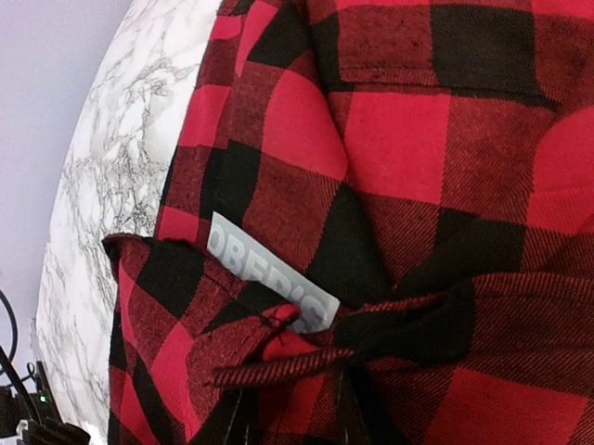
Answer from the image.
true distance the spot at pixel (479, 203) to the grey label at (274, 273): 7.5 cm
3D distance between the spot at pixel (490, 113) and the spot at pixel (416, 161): 3.1 cm
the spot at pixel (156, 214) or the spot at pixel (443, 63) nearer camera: the spot at pixel (443, 63)
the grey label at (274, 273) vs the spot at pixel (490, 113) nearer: the spot at pixel (490, 113)
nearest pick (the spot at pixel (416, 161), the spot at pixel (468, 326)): the spot at pixel (468, 326)
